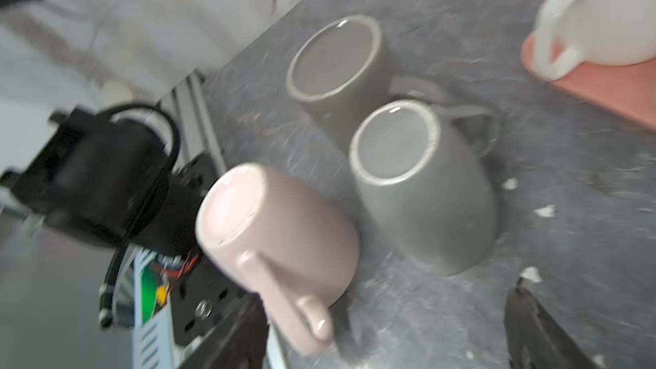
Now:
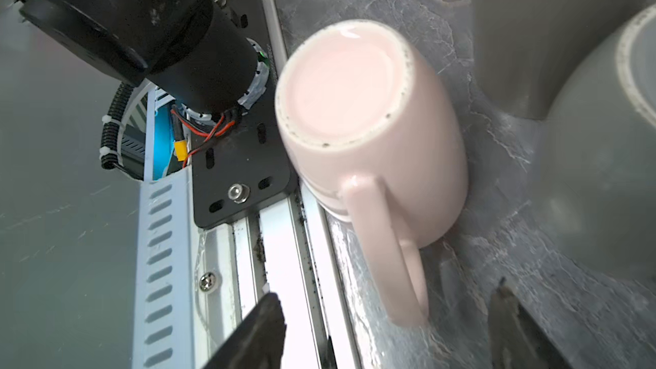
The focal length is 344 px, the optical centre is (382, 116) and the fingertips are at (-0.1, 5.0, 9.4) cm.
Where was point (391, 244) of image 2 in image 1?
[280, 295]
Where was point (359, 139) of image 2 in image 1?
[238, 232]
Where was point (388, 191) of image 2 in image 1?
[270, 260]
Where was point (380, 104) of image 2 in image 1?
[248, 209]
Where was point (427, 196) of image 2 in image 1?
[309, 260]
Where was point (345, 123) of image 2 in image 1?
[231, 226]
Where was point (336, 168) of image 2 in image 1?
[231, 253]
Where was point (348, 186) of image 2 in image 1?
[240, 262]
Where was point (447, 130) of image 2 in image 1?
[305, 212]
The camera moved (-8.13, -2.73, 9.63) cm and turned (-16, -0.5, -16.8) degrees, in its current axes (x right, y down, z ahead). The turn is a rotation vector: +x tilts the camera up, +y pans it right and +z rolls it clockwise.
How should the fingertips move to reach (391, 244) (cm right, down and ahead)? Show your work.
Same point in image 1: (280, 295)
Lens distortion: small
Corrected for the turn = (280, 295) rotated by (16, 0.5, 16.8) degrees = (262, 155)
Parallax in x = 262 - 391 = -129 px
Pixels from centre = 262 - 382 = -120 px
Depth = (focal length · move right - pixels from centre · move ahead) / parallax = (344 · (-8.13) - (-120) · 9.63) / (-129) = (-2796.72 - (-1155.6)) / (-129) = -1641.12 / (-129) = 12.7 cm
Right of the camera ≈ 0.3 cm
Down from the camera ≈ 4.4 cm
Offset = (right, down, depth) - fingertips = (0.3, 4.4, 12.7) - (-0.1, 5.0, 9.4) = (0.4, -0.6, 3.3) cm
Would the fingertips close on that exact spot? no
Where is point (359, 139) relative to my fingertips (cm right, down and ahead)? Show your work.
Same point in image 1: (238, 232)
Lens distortion: small
Corrected for the turn = (238, 232) rotated by (16, 0.5, 16.8) degrees = (234, 89)
Parallax in x = 234 - 359 = -125 px
Pixels from centre = 234 - 382 = -148 px
Depth = (focal length · move right - pixels from centre · move ahead) / parallax = (344 · (-8.13) - (-148) · 9.63) / (-125) = (-2796.72 - (-1425.24)) / (-125) = -1371.48 / (-125) = 11.0 cm
Right of the camera = (x - centre x) · depth / focal length = (359 - 382) · 11.0 / 344 = -0.7 cm
Down from the camera = (y - centre y) · depth / focal length = (139 - 116) · 11.0 / 344 = 0.7 cm
Offset = (right, down, depth) - fingertips = (-0.7, 0.7, 11.0) - (-0.1, 5.0, 9.4) = (-0.6, -4.3, 1.6) cm
Would the fingertips close on that exact spot? no
